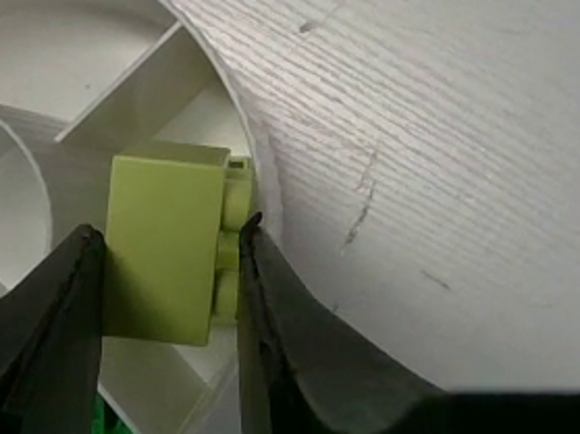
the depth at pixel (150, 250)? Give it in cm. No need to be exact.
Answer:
14 centimeters.
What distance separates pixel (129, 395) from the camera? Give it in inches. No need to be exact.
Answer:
8 inches.
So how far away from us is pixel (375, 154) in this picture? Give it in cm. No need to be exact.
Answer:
28 centimeters.
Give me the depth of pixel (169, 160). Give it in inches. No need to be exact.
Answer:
5 inches.
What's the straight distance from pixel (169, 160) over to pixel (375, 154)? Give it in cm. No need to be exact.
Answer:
15 centimeters.
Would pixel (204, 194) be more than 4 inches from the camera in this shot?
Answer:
Yep.
